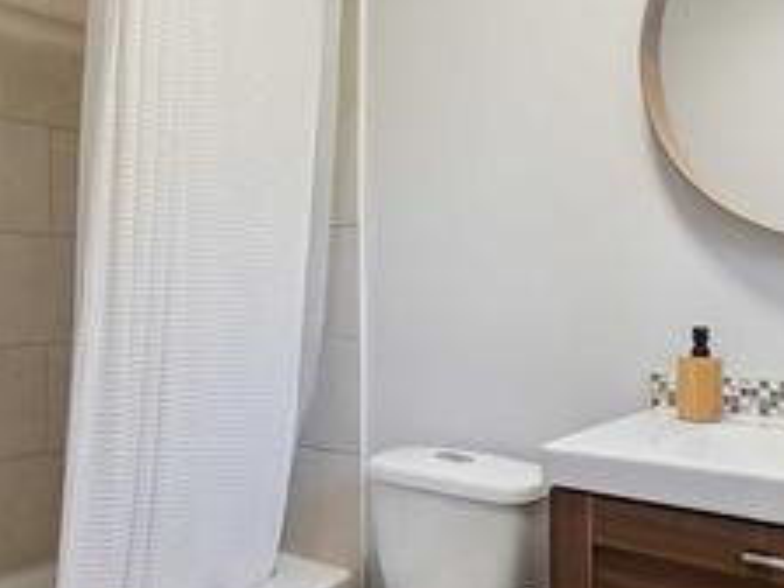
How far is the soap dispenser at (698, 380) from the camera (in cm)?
143.3
